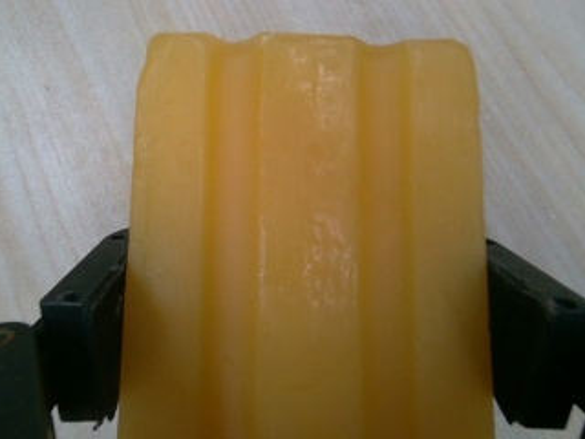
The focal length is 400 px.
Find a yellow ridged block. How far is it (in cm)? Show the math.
Location: (306, 317)
Edge pixels: (130, 236), (483, 236)
Apparent size = 483 - 130 = 353 px
Actual size ≈ 6.9 cm
Depth = focal length × actual size / apparent size = 400 × 6.9 / 353 = 7.8 cm
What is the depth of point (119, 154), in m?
0.111
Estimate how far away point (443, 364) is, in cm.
7.4
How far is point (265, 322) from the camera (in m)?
0.074
